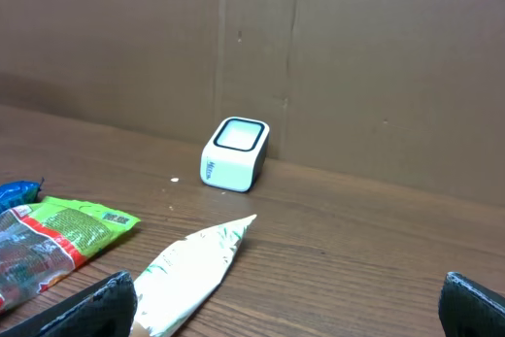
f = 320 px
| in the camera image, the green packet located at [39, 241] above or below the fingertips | above |
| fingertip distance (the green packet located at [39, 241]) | 33.5 centimetres |
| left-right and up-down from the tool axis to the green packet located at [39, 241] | 25.1 centimetres left; 12.3 centimetres down |
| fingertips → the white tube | 23.0 centimetres |
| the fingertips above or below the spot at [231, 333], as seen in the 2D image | above |
